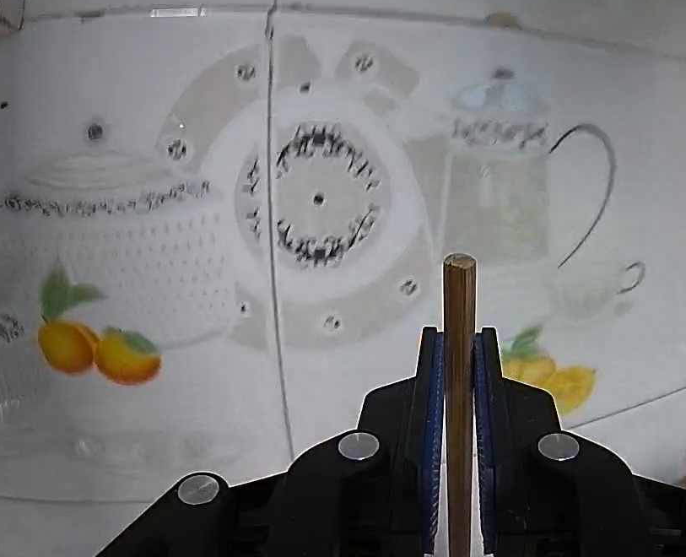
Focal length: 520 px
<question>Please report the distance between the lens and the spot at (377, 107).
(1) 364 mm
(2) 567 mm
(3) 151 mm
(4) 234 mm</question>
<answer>4</answer>
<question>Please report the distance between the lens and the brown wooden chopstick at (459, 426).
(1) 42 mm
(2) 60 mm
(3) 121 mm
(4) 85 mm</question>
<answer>3</answer>
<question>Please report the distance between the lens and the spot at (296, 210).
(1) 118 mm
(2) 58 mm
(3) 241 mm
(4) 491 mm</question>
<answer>3</answer>
